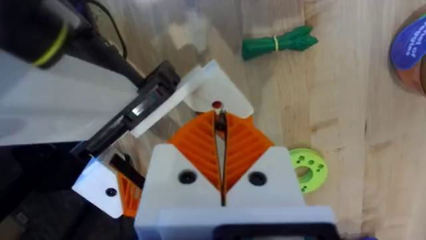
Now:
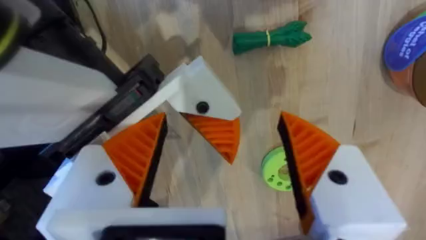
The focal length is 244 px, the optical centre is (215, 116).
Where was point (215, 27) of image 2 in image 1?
[225, 35]
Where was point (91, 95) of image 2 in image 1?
[117, 93]
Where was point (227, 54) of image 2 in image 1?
[237, 59]
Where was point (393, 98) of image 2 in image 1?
[404, 97]
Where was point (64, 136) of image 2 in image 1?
[91, 135]
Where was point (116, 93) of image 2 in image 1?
[137, 95]
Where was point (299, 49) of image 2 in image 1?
[307, 52]
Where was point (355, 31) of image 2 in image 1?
[360, 32]
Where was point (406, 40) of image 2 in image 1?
[412, 39]
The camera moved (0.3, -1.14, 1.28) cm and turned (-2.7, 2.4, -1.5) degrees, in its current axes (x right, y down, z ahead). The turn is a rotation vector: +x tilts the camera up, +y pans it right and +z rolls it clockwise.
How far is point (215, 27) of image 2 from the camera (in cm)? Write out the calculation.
Same point in image 1: (225, 35)
Lens distortion: small
Without the rotation = (225, 35) rotated by (2.7, -2.4, 1.5) degrees = (217, 22)
Disparity in y = 22 - 27 = -5 px, too small to triangulate
Estimated depth ≈ 32.4 cm
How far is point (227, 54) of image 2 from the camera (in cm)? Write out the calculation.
Same point in image 1: (237, 59)
Lens distortion: small
Without the rotation = (237, 59) rotated by (2.7, -2.4, 1.5) degrees = (229, 47)
Disparity in y = 47 - 54 = -7 px, too small to triangulate
Estimated depth ≈ 34.0 cm
